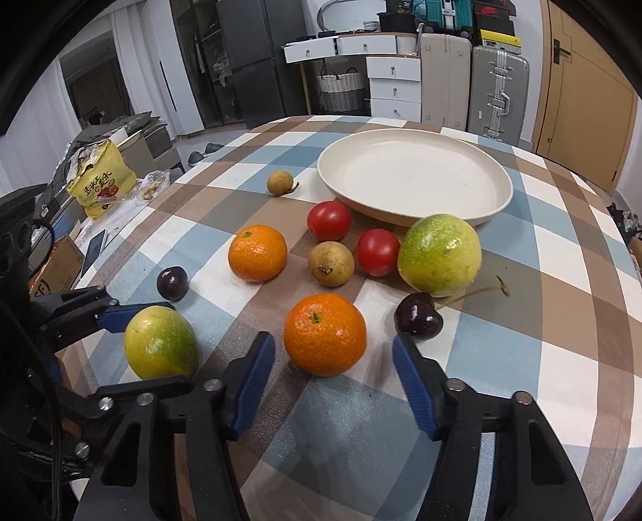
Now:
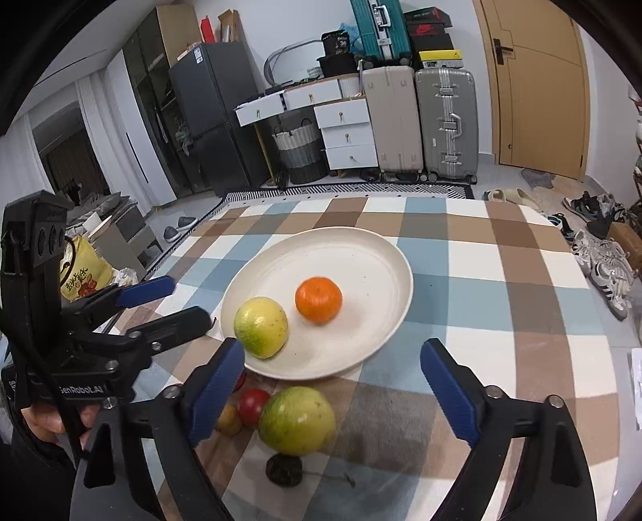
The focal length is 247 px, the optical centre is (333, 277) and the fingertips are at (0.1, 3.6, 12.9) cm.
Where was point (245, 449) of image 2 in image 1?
[355, 300]
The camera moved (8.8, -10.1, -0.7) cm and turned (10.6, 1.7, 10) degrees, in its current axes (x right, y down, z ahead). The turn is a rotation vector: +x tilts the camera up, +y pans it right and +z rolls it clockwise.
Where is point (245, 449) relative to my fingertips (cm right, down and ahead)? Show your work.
Match in image 1: (355, 300)
Lens distortion: too large to triangulate
Estimated depth ≈ 16.5 cm
Right of the camera ≈ -7.6 cm
Down from the camera ≈ 14.9 cm
Offset = (right, down, depth) - fingertips = (-7.6, 14.9, 16.5) - (0.1, 3.6, 12.9) = (-7.7, 11.3, 3.6) cm
Is that point where the fingertips would close? no
